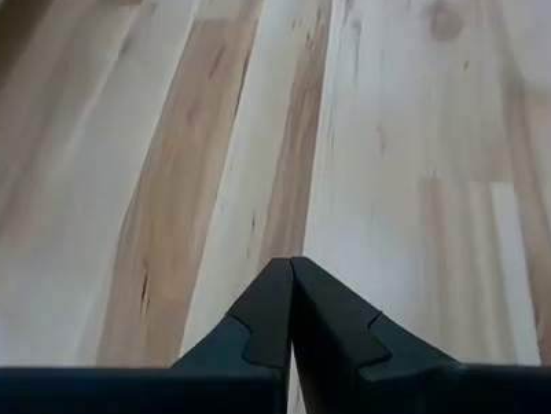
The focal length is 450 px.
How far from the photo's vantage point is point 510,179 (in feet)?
0.65

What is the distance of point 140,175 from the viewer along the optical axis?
223 mm

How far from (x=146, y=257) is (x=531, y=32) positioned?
0.760ft

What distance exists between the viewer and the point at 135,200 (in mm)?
216

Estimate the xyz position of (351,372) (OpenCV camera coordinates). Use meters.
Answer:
(0.010, 0.023, 0.062)

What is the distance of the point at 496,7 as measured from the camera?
0.841ft

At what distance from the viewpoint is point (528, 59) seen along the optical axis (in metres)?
0.23

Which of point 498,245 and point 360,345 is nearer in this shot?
point 360,345

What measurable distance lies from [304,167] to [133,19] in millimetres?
171

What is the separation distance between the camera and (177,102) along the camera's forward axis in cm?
24.7

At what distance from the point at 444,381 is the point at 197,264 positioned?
16.3 centimetres

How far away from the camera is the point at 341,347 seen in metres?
0.07

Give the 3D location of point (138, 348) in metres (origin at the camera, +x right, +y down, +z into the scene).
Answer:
(-0.056, 0.057, 0.178)

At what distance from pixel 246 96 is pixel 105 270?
0.384 ft

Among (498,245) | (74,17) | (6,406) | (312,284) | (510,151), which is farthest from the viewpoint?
(74,17)

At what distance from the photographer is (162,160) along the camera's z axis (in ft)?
0.74

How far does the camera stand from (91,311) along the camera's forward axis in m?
0.19

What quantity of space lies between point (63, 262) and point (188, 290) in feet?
0.21

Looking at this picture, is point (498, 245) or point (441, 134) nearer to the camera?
point (498, 245)

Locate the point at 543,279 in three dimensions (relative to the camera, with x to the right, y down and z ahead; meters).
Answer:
(0.103, 0.028, 0.175)

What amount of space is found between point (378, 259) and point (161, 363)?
9.7 cm

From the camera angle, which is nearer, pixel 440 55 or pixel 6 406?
pixel 6 406

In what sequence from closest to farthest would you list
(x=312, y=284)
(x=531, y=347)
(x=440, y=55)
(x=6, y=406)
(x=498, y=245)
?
(x=6, y=406), (x=312, y=284), (x=531, y=347), (x=498, y=245), (x=440, y=55)
